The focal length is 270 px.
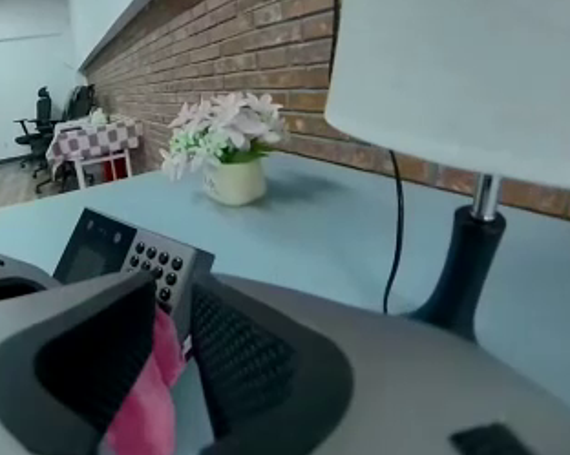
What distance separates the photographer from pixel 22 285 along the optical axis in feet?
0.448

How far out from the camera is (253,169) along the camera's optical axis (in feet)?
1.550

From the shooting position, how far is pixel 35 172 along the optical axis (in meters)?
2.294

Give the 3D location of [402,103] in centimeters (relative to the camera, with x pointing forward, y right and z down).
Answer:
(9.3, 4.4, -4.0)

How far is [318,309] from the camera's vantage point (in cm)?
9.7

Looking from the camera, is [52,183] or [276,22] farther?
[52,183]

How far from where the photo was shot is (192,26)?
2.633 feet

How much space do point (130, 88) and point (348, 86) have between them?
6.435 ft

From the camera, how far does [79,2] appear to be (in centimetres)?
154.3

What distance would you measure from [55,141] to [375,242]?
170.6 centimetres

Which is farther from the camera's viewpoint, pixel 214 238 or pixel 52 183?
pixel 52 183

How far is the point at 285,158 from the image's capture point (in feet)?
2.383

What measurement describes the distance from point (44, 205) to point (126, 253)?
442 millimetres

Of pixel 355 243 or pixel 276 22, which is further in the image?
pixel 276 22

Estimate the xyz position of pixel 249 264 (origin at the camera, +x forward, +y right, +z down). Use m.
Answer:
(0.359, -0.043, 0.046)

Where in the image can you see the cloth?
[141,406]

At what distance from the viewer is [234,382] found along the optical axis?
0.318 ft

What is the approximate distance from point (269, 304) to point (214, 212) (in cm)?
38.8
